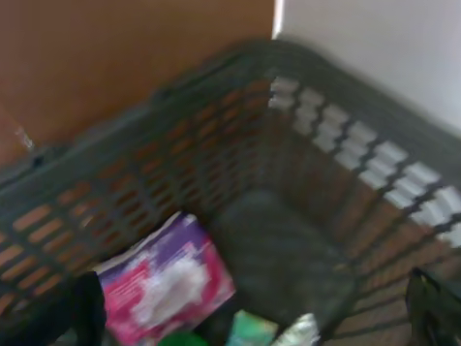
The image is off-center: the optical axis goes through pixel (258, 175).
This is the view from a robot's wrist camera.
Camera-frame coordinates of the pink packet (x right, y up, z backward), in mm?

(-103, -118, -349)

